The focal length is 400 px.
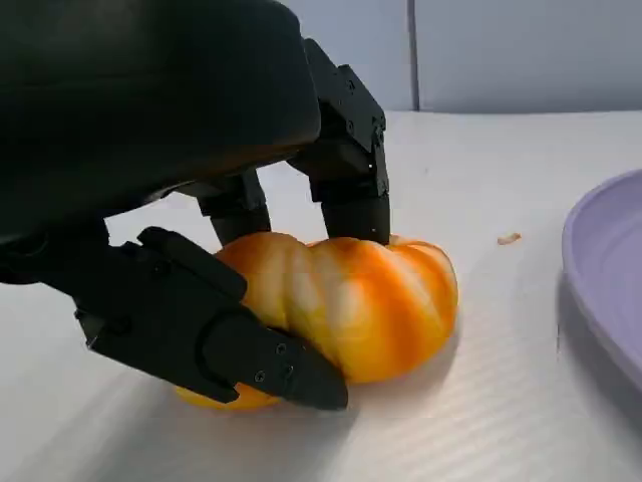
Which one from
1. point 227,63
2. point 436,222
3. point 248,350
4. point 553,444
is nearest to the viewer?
point 227,63

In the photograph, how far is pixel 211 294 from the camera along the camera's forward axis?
89 millimetres

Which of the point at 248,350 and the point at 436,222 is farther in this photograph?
the point at 436,222

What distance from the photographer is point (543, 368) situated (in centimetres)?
14.3

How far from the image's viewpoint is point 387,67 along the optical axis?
1.347 ft

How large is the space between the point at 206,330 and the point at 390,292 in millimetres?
63

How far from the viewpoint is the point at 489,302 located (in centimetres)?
17.5

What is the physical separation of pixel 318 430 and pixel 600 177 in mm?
240

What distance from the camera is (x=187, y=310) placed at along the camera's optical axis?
0.086 metres

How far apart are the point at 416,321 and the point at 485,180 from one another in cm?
17.6

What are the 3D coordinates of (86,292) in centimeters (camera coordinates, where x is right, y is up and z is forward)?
(-4.4, -0.9, 7.3)

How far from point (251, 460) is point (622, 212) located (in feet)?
0.640

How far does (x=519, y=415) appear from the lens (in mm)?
129

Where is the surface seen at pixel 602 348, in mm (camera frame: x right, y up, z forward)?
(103, -40, 145)

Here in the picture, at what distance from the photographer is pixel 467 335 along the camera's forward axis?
16.1 centimetres

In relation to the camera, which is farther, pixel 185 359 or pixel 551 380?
pixel 551 380

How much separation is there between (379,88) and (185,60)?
399 millimetres

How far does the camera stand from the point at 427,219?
0.784ft

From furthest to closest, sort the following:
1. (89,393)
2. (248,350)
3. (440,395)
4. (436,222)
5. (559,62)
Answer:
1. (559,62)
2. (436,222)
3. (89,393)
4. (440,395)
5. (248,350)

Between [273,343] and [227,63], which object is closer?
[227,63]

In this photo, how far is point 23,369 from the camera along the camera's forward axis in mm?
185

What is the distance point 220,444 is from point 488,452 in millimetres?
89

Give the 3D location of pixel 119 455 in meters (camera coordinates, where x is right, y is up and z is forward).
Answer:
(-0.074, -0.076, 0.139)
